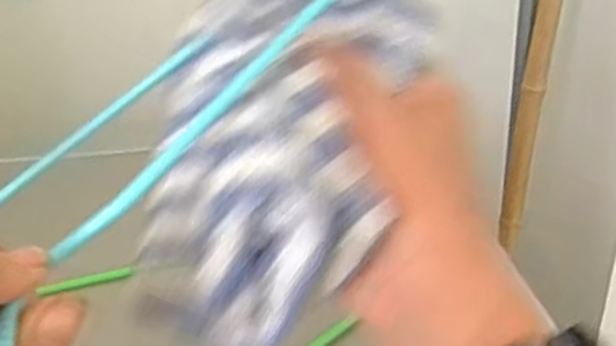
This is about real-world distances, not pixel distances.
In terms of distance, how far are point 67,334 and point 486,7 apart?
0.73 meters

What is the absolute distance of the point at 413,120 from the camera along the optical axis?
28.4cm

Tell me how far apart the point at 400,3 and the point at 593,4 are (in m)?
0.55

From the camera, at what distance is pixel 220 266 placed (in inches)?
11.01

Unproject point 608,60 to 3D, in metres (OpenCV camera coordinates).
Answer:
(0.292, -0.110, 0.772)

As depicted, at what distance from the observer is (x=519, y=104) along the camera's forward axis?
0.77 meters

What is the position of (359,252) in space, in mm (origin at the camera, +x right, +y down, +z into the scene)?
(17, 27, 264)

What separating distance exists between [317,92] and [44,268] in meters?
0.11

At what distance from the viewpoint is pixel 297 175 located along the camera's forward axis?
0.25 meters

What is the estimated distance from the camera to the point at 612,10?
0.76 metres

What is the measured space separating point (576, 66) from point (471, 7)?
12.8 cm

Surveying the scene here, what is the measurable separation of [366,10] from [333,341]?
213 mm

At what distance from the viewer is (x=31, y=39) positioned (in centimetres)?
80.7

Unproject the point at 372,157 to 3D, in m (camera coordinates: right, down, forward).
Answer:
(0.022, -0.005, 0.266)

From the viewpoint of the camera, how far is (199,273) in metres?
0.28

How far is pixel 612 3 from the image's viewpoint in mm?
759

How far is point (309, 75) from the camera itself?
10.80 inches
